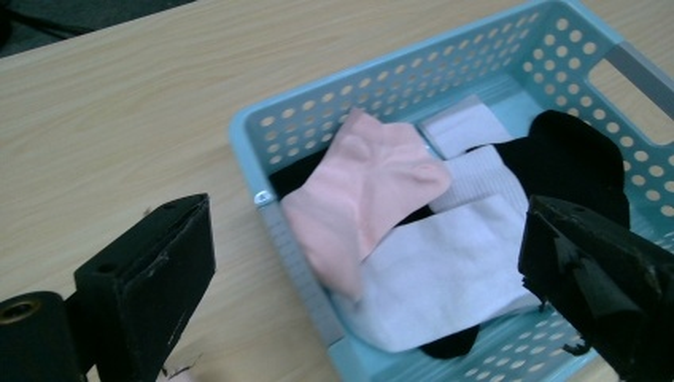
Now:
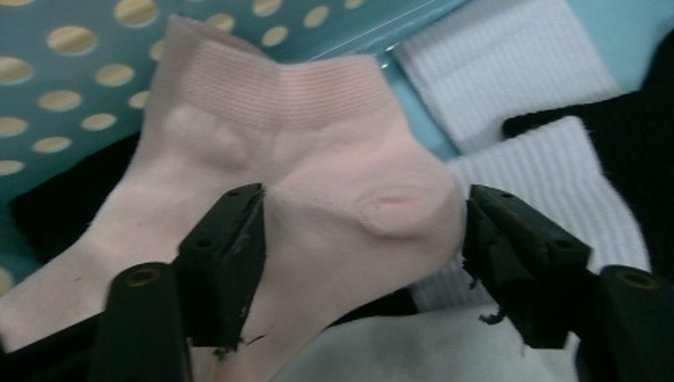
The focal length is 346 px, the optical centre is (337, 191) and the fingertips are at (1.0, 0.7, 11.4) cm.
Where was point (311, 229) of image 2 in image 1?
[394, 180]
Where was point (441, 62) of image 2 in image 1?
[438, 129]
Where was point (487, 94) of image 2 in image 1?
[458, 141]
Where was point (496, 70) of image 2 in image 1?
[461, 132]
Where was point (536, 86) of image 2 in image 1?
[478, 138]
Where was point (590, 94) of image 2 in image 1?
[500, 140]
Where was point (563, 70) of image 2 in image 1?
[489, 133]
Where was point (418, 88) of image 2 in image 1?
[429, 139]
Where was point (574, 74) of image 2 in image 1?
[494, 134]
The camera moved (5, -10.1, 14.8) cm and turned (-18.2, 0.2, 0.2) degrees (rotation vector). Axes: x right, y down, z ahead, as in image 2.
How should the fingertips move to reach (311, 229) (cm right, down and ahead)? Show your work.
Match in image 1: (394, 180)
Lens distortion: small
With the camera's turn undone = (394, 180) rotated by (18.2, -0.2, -0.2) degrees = (396, 65)
Disparity in y = 65 − 229 = -164 px
Pixels from centre = 65 − 191 = -126 px
Depth = (focal length × move down − pixels from centre × move ahead) / disparity = (346 × (-10.1) − (-126) × 14.8) / (-164) = (-3494.6 − (-1864.8)) / (-164) = -1629.8 / (-164) = 9.9 cm
Right of the camera = (x − centre x) × depth / focal length = (311 − 337) × 9.9 / 346 = -0.7 cm
Down from the camera = (y − centre y) × depth / focal length = (229 − 191) × 9.9 / 346 = 1.1 cm
From the fingertips = (right, down, depth) − fingertips = (-0.7, 1.1, 9.9) − (1.0, 0.7, 11.4) = (-1.7, 0.4, -1.5) cm
Between the fingers? yes
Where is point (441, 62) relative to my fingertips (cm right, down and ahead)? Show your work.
Match in image 1: (438, 129)
Lens distortion: small
With the camera's turn undone = (438, 129) rotated by (18.2, -0.2, -0.2) degrees = (448, 4)
Disparity in y = 4 − 62 = -58 px
Pixels from centre = 4 − 191 = -187 px
Depth = (focal length × move down − pixels from centre × move ahead) / disparity = (346 × (-10.1) − (-187) × 14.8) / (-58) = (-3494.6 − (-2767.6)) / (-58) = -727 / (-58) = 12.5 cm
Right of the camera = (x − centre x) × depth / focal length = (441 − 337) × 12.5 / 346 = 3.8 cm
Down from the camera = (y − centre y) × depth / focal length = (62 − 191) × 12.5 / 346 = -4.7 cm
From the fingertips = (right, down, depth) − fingertips = (3.8, -4.7, 12.5) − (1.0, 0.7, 11.4) = (2.8, -5.4, 1.1) cm
Between the fingers? no
